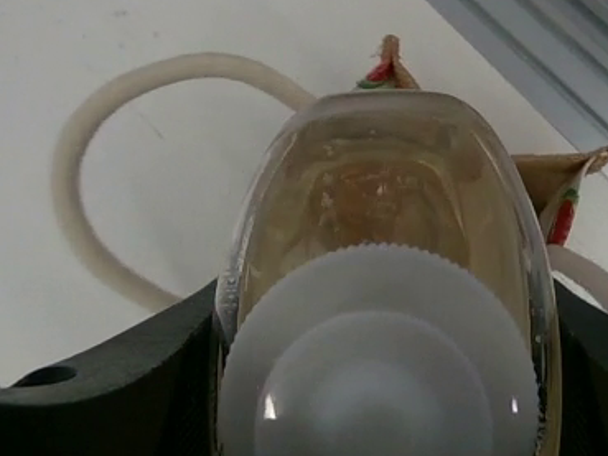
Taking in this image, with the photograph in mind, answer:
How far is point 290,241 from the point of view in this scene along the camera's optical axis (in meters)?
0.106

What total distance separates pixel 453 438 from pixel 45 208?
0.482 meters

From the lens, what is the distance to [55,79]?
520 millimetres

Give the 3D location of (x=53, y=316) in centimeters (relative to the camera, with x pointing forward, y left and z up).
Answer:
(49.4, 17.6, -6.2)

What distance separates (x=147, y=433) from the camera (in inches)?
3.05

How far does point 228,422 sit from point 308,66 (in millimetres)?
421

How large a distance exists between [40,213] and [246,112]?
0.170 meters

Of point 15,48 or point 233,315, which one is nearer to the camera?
point 233,315

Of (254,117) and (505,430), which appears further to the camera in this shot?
(254,117)

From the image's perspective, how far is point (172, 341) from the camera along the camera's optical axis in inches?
3.68

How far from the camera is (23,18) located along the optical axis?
53.4 cm

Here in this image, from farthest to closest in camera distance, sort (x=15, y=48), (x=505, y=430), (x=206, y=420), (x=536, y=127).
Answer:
(x=15, y=48) > (x=536, y=127) > (x=206, y=420) > (x=505, y=430)

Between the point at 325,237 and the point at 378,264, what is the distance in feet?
0.085

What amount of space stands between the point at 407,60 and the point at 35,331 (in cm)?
33.1

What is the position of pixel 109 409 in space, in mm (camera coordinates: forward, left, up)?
(68, 19, -18)

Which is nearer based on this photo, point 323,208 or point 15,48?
point 323,208

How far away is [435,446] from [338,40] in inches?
17.06

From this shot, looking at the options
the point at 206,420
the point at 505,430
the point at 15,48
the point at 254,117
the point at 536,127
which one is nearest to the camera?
the point at 505,430

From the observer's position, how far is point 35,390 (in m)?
0.073

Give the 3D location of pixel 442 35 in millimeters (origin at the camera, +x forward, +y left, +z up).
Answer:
(456, -101, 142)

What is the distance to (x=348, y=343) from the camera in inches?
2.93

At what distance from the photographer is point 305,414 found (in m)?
0.074

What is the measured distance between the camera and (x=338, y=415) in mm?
73
